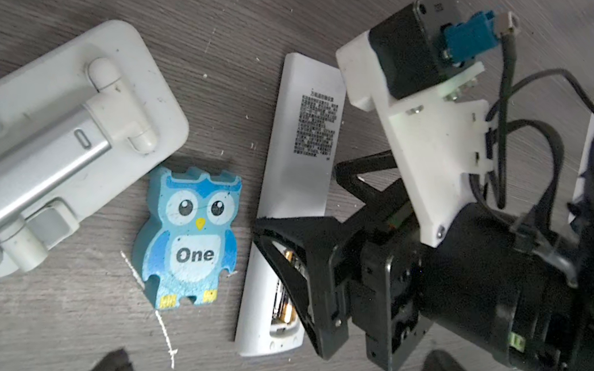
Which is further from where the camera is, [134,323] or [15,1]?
[134,323]

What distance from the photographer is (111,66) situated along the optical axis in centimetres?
16.0

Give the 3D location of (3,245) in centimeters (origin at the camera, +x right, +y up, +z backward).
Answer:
(-12.0, -2.2, -15.1)

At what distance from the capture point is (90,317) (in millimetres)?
197

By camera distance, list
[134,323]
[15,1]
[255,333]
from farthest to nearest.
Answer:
[255,333], [134,323], [15,1]

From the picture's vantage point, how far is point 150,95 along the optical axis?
0.594ft

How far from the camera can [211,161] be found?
224mm

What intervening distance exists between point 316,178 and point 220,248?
7.7 cm

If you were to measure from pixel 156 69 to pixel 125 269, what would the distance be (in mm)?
100

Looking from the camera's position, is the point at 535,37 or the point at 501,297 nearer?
the point at 501,297

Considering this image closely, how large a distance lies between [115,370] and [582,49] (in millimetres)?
704

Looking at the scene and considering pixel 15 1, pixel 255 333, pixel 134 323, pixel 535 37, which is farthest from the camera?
pixel 535 37

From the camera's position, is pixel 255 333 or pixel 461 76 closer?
pixel 461 76

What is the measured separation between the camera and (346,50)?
0.165 metres

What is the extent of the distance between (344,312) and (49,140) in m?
0.148

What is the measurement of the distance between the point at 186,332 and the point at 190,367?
0.90 inches

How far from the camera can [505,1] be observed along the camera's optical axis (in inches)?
16.20

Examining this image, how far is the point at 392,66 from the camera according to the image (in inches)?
6.11

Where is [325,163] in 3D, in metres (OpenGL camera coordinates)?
(0.018, 0.015, -0.258)

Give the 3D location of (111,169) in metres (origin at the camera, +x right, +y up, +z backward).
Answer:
(-0.088, 0.008, -0.177)

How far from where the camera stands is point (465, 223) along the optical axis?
180 millimetres

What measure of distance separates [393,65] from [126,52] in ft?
0.392

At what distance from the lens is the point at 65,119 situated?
0.501 feet
